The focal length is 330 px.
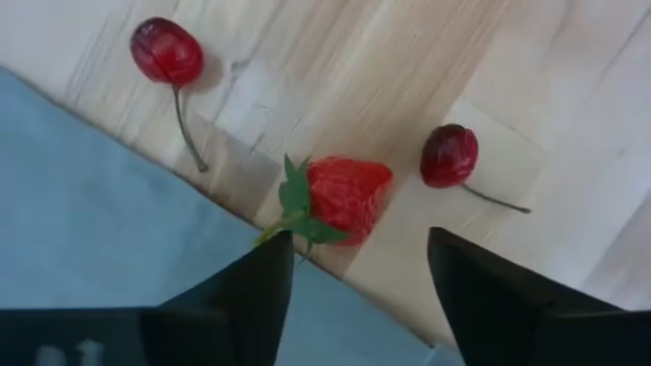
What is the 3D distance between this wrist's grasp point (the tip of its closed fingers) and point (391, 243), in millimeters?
30

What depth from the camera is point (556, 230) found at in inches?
5.33

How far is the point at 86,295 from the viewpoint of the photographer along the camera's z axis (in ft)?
0.435

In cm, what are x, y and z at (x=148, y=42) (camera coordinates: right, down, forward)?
(-6.0, -4.8, 10.8)

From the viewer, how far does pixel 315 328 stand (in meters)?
0.135

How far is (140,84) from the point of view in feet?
0.416

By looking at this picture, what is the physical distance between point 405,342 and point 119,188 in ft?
0.431

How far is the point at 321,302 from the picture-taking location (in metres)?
0.134

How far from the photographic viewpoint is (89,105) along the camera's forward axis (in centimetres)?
12.7

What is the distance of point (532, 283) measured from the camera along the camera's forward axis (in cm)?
6.7

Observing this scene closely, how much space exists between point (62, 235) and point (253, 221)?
0.076 meters

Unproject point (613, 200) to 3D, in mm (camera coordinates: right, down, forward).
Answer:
(118, 6, 134)

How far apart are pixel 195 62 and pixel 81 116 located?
0.179 feet

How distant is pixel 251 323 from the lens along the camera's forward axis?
2.64 inches

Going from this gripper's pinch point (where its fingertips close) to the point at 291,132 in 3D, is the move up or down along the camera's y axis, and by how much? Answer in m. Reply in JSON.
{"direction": "up", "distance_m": 0.040}

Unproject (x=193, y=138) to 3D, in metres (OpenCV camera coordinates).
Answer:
(-0.053, -0.019, 0.129)

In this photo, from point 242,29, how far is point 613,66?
146mm

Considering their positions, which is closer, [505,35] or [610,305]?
[610,305]

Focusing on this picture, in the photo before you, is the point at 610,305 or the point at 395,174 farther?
the point at 395,174

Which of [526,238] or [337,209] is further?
[526,238]

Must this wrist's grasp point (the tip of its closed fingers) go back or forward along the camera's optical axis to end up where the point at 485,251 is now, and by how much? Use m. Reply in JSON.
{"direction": "back", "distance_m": 0.023}

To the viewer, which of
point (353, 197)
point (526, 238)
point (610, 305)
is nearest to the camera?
point (610, 305)

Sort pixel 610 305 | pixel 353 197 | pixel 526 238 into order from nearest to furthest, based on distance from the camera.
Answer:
pixel 610 305
pixel 353 197
pixel 526 238

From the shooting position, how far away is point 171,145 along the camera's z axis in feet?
0.425

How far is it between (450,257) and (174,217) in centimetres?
10.3

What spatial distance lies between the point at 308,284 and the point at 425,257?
49 millimetres

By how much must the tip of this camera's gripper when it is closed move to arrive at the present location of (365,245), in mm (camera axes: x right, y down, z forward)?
(5, 5, 25)
